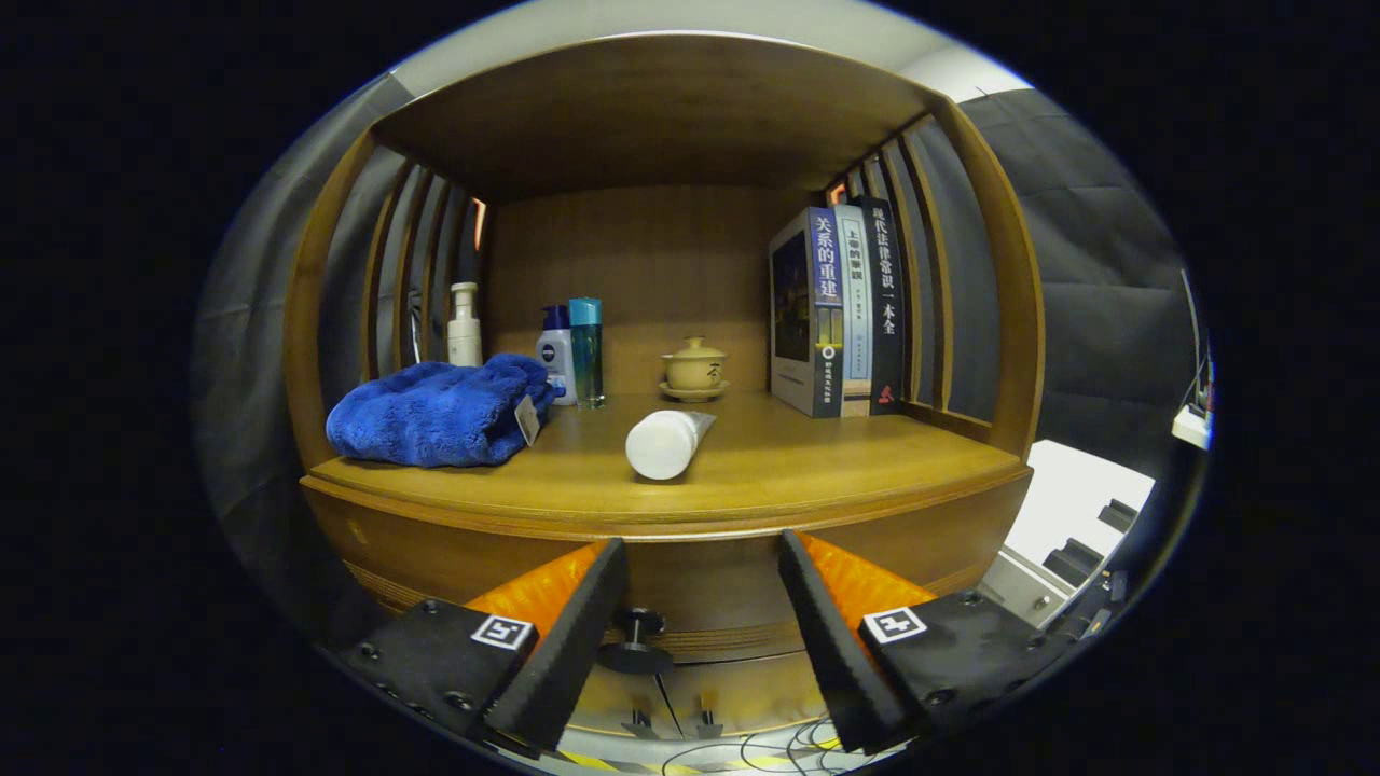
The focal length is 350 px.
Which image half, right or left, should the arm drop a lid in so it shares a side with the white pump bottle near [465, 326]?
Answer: left
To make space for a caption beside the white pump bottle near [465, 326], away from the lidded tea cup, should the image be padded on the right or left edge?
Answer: left
